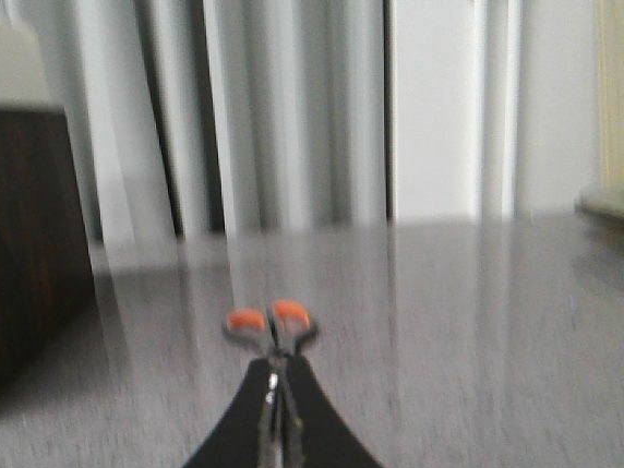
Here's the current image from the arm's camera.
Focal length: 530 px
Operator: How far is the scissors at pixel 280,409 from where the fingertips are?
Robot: 2.8 cm.
